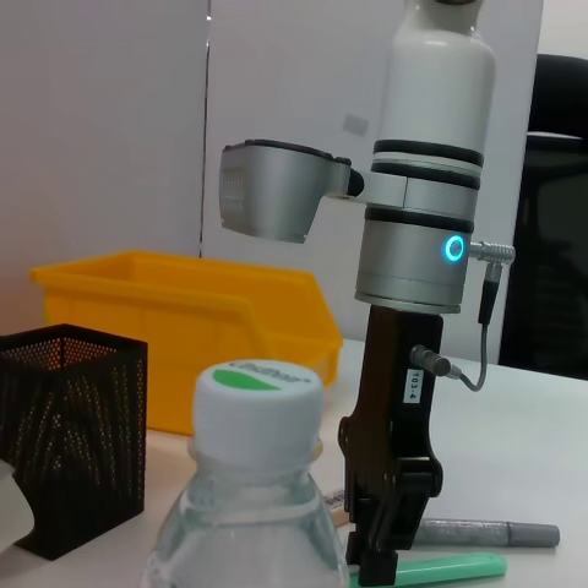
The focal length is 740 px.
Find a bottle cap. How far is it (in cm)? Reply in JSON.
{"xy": [257, 409], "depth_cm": 17.6}
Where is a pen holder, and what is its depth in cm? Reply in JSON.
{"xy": [71, 380], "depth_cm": 39.7}
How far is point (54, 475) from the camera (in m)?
0.399
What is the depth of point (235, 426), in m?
0.177
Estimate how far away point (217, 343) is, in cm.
55.4
